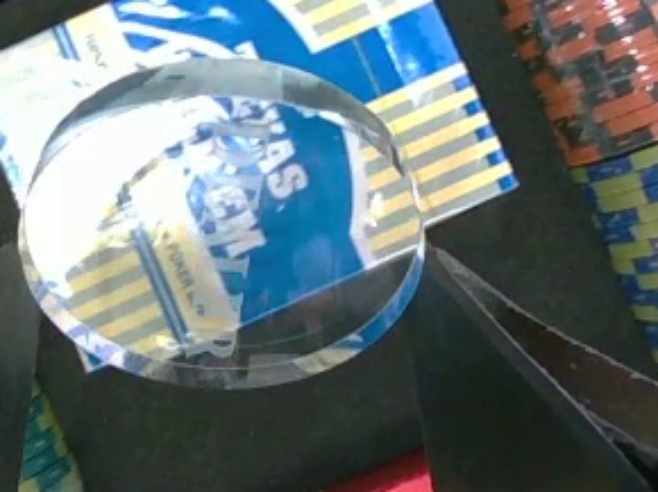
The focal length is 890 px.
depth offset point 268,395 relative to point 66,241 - 0.063 metres
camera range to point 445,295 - 0.133 metres
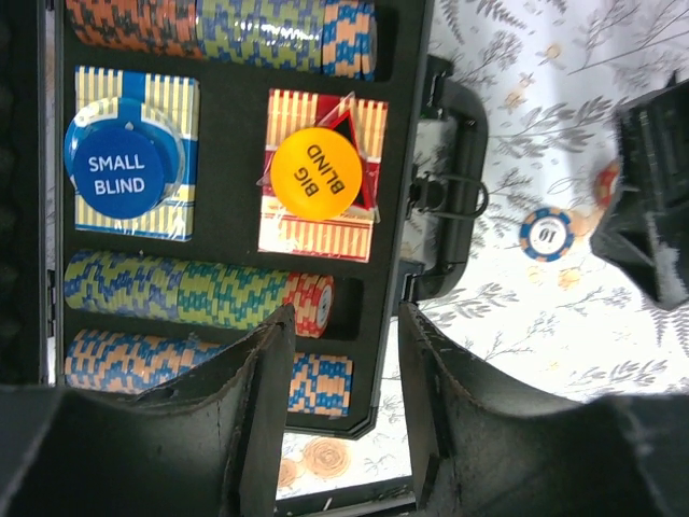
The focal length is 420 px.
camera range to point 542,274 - 0.316 metres
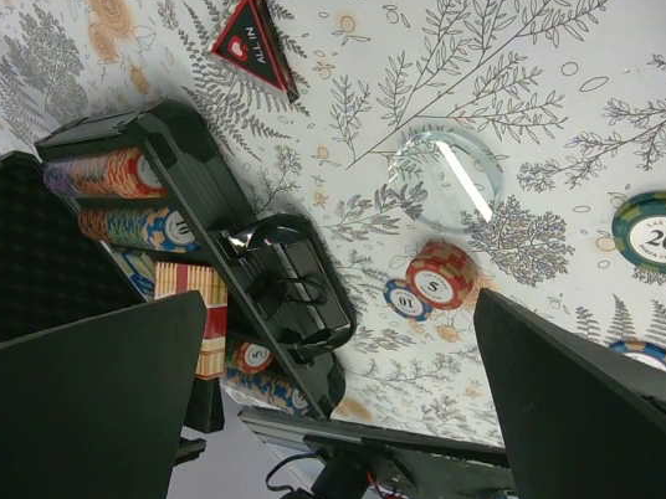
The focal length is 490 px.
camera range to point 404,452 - 0.546 metres
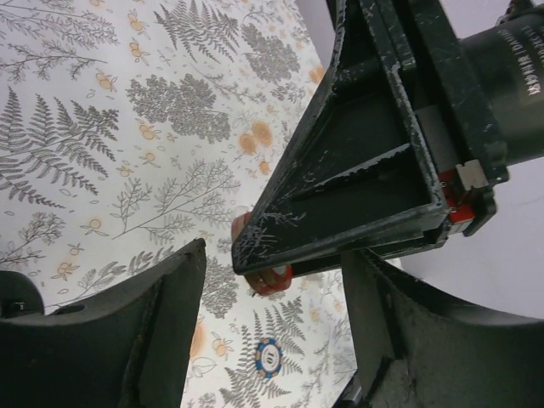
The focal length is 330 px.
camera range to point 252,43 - 0.524 metres
